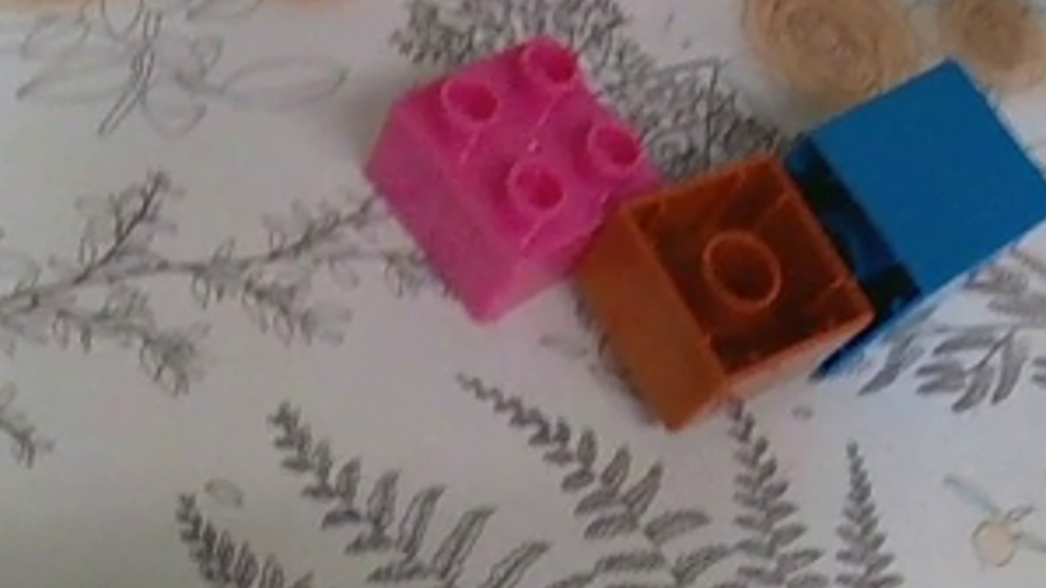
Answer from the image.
(1) If x runs from the photo's left edge rightward, is the pink lego located at (498, 162)'s x minus the blue lego located at (918, 180)'s x positive?
Solution: No
(2) Which side of the pink lego located at (498, 162), left or right from the camera's view, is farther from the blue lego located at (918, 180) for a hand to reach in?
Solution: Left
